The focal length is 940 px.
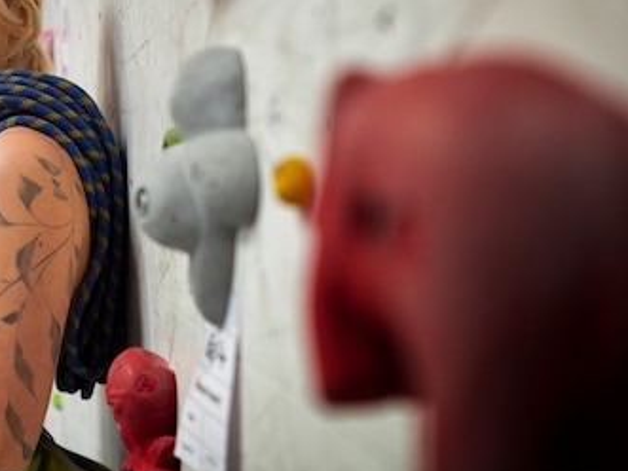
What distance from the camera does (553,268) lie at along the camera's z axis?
0.81 feet

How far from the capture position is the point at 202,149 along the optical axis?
61 cm

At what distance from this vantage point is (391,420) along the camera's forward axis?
45 centimetres

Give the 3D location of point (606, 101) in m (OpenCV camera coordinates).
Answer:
(0.09, -0.04, 0.28)

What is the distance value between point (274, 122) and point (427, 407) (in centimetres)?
33

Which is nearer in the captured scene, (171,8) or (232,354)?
(232,354)

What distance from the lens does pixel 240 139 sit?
60 centimetres

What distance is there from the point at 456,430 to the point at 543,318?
37mm

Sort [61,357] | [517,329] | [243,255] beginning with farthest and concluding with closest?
[61,357]
[243,255]
[517,329]

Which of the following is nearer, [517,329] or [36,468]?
[517,329]

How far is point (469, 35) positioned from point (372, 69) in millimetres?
76

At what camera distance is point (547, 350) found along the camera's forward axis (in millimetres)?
251

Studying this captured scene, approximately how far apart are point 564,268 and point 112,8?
3.12 ft

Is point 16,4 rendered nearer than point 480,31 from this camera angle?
No

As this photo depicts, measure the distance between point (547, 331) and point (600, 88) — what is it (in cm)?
10

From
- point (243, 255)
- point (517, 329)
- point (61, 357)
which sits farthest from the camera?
point (61, 357)

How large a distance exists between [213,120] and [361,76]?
0.32m

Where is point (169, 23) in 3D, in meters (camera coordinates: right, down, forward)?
(-0.13, -0.19, 0.83)

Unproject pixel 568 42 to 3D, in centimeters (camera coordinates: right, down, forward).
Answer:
(9, -7, 33)

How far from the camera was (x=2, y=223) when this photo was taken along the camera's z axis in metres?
0.83

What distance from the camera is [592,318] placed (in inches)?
10.0

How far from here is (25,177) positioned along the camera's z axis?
0.87m

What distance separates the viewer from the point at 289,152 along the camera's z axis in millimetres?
543
